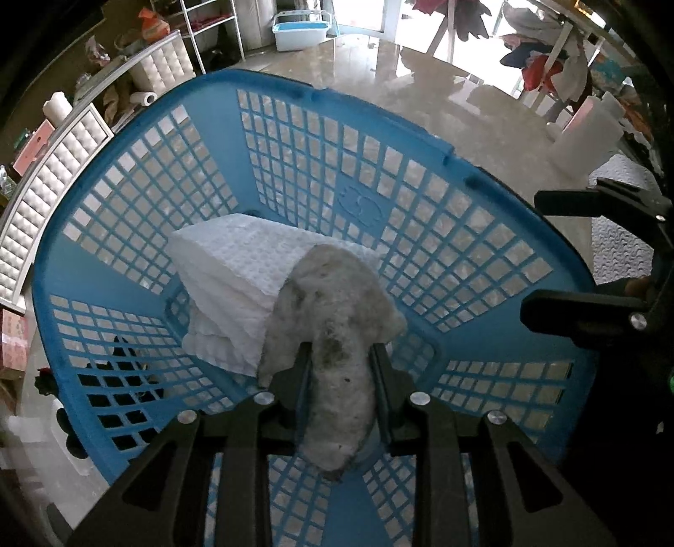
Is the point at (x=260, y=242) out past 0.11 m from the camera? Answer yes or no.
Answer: yes
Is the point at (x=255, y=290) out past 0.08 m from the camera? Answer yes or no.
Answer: yes
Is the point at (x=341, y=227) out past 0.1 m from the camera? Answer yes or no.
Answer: yes
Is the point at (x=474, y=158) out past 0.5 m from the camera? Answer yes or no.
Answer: no
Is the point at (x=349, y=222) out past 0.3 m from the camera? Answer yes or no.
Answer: no
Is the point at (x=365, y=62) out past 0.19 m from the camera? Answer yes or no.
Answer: yes
